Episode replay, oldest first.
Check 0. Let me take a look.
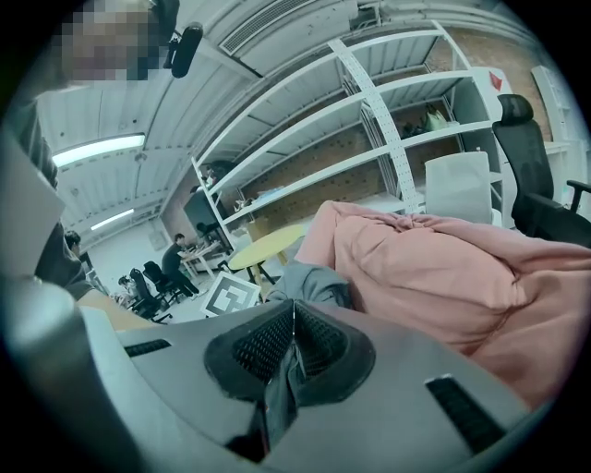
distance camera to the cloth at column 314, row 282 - 24 centimeters
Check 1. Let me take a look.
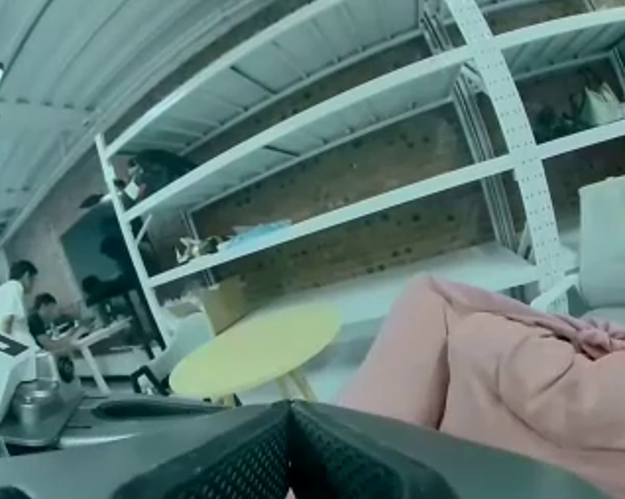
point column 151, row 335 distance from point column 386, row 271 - 192 centimeters
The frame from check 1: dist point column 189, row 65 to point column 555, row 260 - 254 centimeters
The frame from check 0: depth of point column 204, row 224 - 219 centimeters
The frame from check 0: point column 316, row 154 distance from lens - 154 centimeters
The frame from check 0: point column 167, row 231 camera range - 418 centimeters
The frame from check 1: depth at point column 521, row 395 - 25 centimeters
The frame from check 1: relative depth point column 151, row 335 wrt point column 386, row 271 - 44 centimeters
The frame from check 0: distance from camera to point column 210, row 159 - 149 centimeters
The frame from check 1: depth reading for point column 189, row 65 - 197 centimeters
